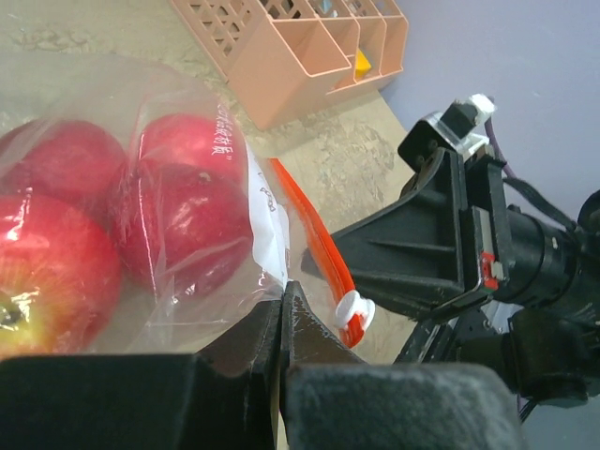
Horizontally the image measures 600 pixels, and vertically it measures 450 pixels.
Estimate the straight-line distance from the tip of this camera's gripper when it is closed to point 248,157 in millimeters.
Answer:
61

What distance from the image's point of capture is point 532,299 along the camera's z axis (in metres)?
0.221

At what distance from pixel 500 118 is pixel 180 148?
0.539 metres

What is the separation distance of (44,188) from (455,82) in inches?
22.88

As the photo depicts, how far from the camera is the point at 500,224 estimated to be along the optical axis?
0.194m

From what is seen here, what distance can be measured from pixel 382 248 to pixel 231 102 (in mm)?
265

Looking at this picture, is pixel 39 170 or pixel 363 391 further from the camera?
pixel 39 170

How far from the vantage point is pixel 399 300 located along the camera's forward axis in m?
0.199

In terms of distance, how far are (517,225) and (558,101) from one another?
0.407 meters

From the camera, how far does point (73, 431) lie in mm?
29

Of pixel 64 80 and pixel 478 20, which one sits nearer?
pixel 64 80

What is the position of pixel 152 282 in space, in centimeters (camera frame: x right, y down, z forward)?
(-6.3, 2.2, 15.0)

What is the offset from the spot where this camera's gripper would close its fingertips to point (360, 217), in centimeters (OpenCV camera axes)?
(7.5, -3.8, 29.0)

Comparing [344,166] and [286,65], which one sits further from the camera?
[344,166]

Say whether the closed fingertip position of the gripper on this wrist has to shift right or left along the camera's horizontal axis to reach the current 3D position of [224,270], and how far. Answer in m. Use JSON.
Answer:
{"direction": "left", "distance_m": 0.023}

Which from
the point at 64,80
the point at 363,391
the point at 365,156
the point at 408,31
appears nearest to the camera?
the point at 363,391

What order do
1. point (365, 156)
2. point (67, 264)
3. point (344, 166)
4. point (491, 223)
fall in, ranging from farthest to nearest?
1. point (365, 156)
2. point (344, 166)
3. point (491, 223)
4. point (67, 264)

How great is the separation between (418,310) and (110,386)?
0.642 ft

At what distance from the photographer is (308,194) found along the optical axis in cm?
39.8

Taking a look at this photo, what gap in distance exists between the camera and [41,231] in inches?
5.34

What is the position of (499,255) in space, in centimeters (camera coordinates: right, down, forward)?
(9.9, 1.4, 18.4)

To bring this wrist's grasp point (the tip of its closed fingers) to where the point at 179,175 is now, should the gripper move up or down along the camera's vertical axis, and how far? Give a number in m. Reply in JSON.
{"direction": "up", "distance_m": 0.048}

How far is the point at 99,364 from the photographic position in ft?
0.108

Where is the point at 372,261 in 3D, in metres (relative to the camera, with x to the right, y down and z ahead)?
(0.035, 0.017, 0.190)

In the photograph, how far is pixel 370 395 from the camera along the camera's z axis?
31mm

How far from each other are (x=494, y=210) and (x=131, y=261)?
184 millimetres

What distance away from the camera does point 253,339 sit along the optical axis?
87 mm
